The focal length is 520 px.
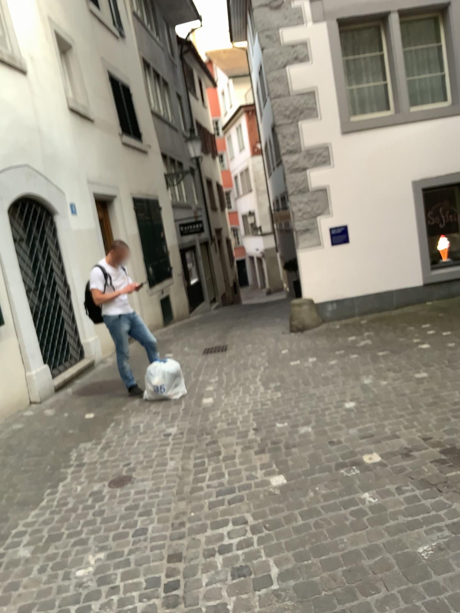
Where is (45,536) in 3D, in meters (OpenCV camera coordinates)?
(-1.06, 1.33, 2.96)

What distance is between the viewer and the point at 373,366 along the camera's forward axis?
16.3 ft

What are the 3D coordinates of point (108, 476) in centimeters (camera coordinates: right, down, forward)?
(-86, 121, 363)

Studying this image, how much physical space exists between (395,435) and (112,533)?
6.01 ft

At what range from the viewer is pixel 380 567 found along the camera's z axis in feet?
7.15

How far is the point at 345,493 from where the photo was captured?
2799 millimetres

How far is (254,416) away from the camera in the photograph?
169 inches

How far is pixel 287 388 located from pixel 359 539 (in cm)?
248

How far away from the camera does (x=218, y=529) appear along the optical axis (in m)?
2.74

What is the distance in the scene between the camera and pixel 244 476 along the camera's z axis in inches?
128

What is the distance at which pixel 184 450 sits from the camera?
388 cm

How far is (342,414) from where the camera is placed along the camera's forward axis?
3910mm

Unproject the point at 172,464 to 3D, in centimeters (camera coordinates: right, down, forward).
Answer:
(-41, 113, 365)

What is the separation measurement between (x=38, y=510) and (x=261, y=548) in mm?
1588

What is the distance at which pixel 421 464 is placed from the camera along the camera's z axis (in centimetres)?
291
